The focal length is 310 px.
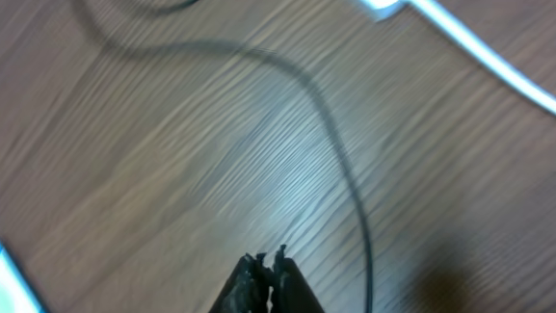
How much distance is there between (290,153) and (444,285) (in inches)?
6.82

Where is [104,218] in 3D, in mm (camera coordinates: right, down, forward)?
(-184, 66, 328)

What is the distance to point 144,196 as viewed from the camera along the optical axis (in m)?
0.321

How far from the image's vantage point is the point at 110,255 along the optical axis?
322 millimetres

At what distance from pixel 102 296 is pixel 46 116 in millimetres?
213

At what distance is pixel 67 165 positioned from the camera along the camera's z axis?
342 mm

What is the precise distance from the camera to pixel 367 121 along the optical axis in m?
0.286

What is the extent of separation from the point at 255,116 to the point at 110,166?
0.168 metres

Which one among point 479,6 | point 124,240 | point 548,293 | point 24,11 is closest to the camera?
point 548,293

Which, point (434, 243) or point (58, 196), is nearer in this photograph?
point (434, 243)

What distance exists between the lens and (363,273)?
27.4 cm

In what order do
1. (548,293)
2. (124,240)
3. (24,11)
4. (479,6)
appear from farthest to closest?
(24,11) > (124,240) > (479,6) > (548,293)

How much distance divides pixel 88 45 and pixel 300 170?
28.2 cm

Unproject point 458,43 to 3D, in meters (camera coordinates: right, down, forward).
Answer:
(0.159, -0.100, 0.277)

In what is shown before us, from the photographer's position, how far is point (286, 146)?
0.298m

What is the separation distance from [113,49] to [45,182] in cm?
16.8

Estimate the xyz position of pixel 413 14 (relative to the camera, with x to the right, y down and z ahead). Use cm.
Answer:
(12.4, -12.9, 28.6)

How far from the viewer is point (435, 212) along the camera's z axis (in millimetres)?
268

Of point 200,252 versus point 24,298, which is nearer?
point 200,252

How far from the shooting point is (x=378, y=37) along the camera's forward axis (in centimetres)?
29.1

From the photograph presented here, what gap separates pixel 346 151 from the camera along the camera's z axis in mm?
287

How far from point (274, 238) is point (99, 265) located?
0.191 metres

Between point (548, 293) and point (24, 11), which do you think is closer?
point (548, 293)
